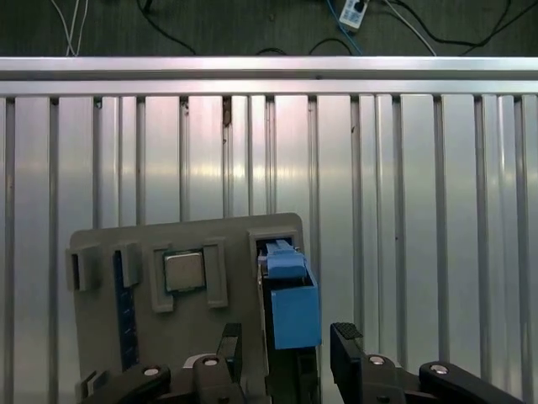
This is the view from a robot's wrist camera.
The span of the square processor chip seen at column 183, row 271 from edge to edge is 32 millimetres.
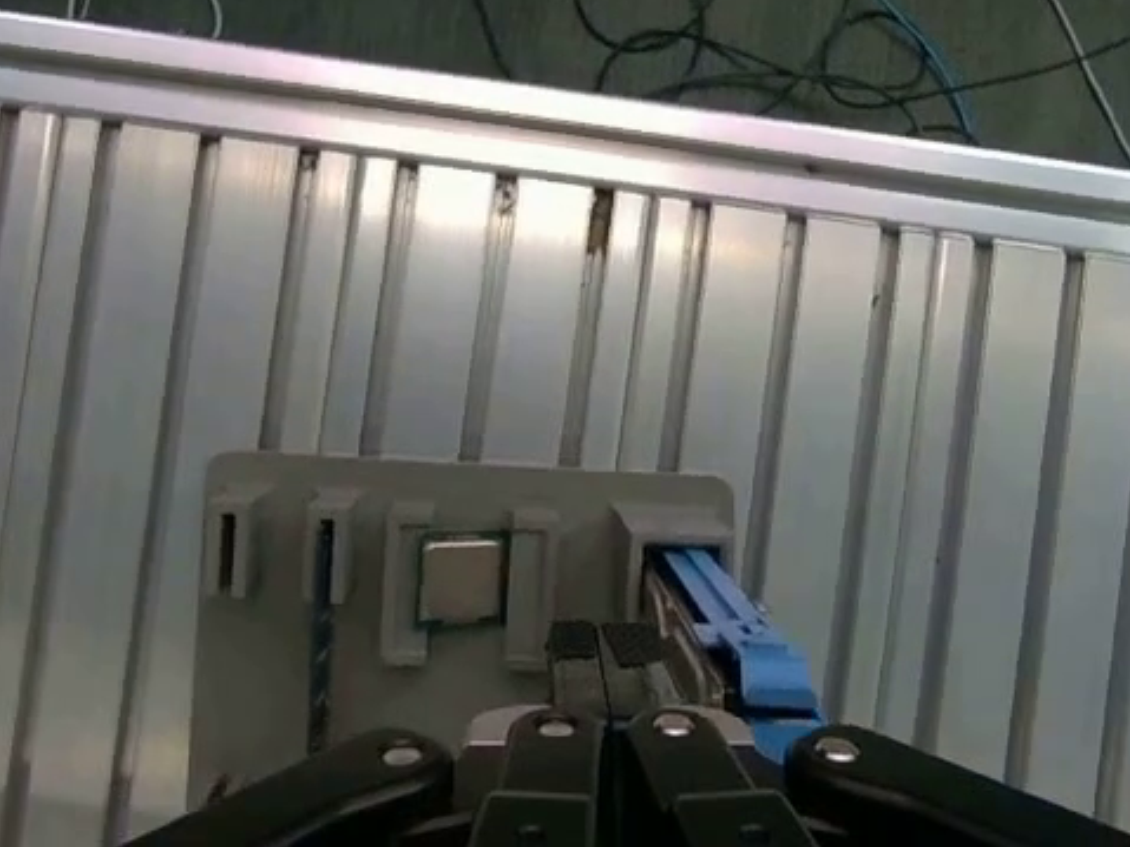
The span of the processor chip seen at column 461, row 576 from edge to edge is 31 millimetres.
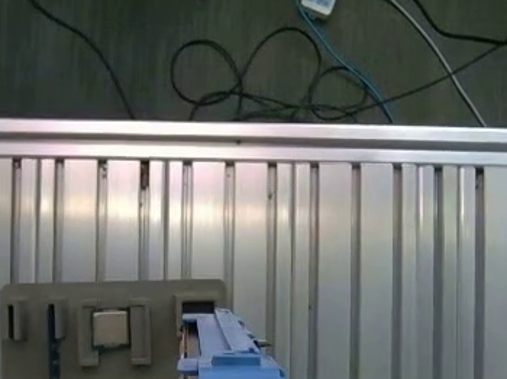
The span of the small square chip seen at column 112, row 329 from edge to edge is 32 millimetres.
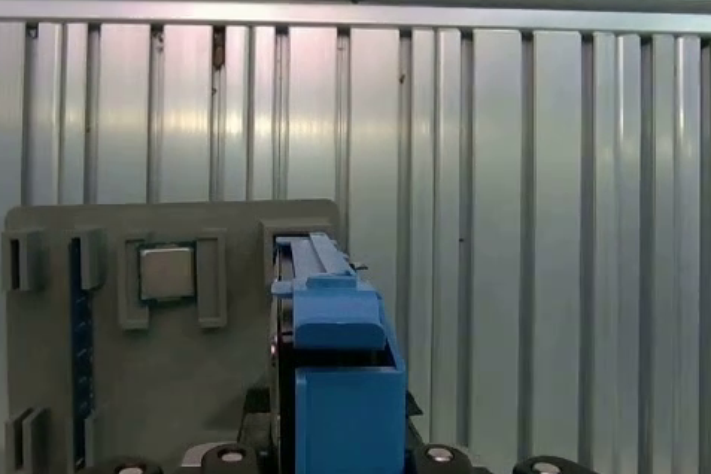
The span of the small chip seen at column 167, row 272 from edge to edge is 33 millimetres.
